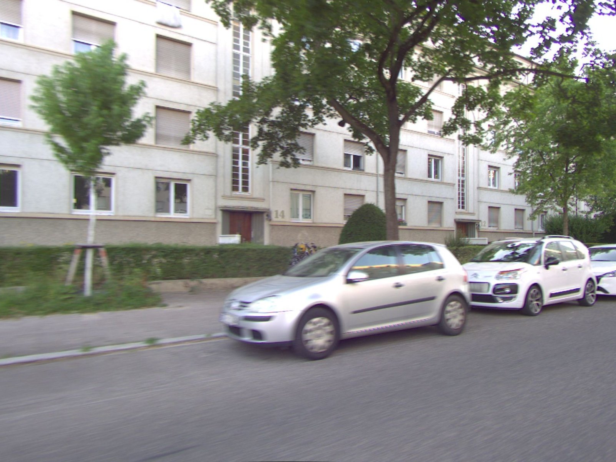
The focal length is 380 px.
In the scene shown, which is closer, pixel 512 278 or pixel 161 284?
pixel 512 278

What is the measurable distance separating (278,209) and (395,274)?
47.1ft

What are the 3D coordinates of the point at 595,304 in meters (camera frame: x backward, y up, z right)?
(-9.05, -1.63, 6.62)

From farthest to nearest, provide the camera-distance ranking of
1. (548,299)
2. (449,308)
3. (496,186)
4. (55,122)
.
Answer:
1. (496,186)
2. (548,299)
3. (55,122)
4. (449,308)

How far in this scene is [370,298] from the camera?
5.18m

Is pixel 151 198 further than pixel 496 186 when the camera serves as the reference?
No

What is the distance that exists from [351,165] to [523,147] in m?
8.68

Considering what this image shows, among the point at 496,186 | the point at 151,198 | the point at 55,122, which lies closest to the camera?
the point at 55,122

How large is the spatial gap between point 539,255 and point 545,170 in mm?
12840

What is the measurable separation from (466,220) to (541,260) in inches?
846

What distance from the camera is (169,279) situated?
9.64 metres

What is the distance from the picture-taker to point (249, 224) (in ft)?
63.3

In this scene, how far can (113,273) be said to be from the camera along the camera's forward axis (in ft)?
29.9

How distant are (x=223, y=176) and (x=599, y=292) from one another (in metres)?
14.8

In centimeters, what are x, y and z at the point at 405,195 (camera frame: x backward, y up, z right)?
(-2476, 217, 624)

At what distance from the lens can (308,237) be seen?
20500 millimetres

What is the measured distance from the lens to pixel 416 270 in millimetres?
5798

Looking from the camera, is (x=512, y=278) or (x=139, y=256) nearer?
(x=512, y=278)

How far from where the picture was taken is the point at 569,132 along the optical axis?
436 inches

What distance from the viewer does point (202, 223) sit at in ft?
56.8

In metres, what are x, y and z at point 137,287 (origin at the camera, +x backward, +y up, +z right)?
(-8.19, -1.21, -3.76)

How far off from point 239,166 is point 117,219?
626 centimetres

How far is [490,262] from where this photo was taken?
837 cm
